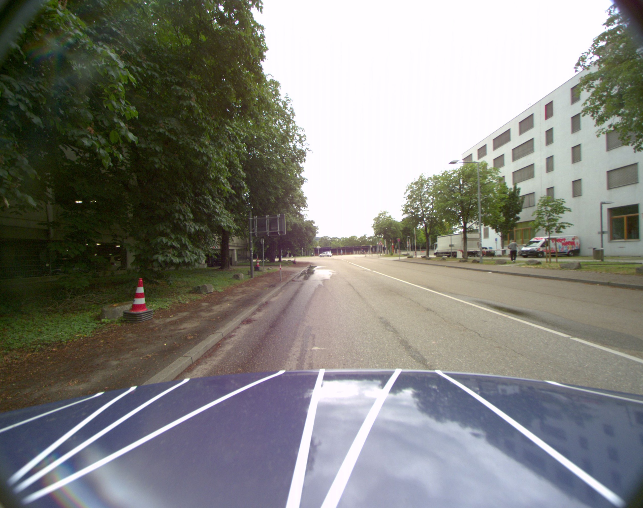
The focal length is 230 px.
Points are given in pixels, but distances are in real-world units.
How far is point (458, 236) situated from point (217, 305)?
33.6m

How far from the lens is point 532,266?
46.4 feet

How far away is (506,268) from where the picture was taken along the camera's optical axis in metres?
14.8

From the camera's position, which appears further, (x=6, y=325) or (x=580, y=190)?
(x=580, y=190)

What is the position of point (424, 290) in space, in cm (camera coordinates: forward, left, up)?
(938, -422, -140)

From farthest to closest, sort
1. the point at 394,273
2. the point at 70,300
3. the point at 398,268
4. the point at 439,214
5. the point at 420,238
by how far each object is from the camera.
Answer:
the point at 420,238 > the point at 439,214 > the point at 398,268 > the point at 394,273 > the point at 70,300

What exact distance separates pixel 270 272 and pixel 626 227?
120ft

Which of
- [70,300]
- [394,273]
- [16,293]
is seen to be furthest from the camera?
[394,273]

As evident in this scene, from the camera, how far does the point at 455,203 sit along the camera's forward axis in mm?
20983

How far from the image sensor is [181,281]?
1126 cm

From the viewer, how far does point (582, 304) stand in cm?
621

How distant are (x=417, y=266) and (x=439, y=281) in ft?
31.2

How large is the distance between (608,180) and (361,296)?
32.7m

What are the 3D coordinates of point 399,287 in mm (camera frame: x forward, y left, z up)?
(10233, -3494, -1420)

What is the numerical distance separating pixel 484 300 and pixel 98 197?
11.6 meters

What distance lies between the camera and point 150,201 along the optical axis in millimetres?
6744

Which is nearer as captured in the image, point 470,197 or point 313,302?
point 313,302

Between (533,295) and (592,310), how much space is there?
186 centimetres

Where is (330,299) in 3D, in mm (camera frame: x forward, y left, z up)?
(8327, -277, -1591)

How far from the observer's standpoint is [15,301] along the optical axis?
6.62 meters

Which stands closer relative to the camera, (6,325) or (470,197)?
(6,325)

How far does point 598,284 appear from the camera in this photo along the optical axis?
830 cm

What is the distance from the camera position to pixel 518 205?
2968 cm
